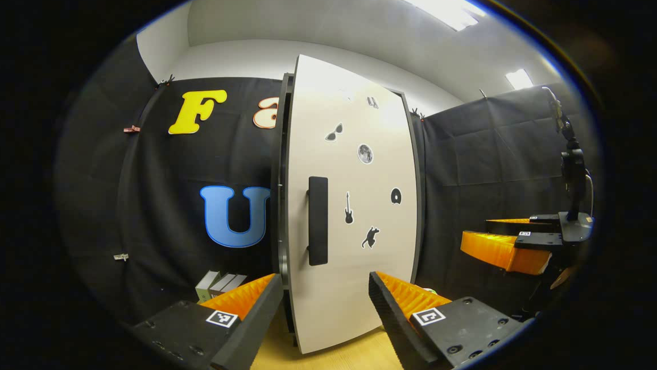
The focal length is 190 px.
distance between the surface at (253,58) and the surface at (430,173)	1674 millimeters
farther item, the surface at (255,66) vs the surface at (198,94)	the surface at (255,66)
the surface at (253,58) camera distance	962 millimeters
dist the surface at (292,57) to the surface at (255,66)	344 millimeters
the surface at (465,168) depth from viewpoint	1003 millimeters
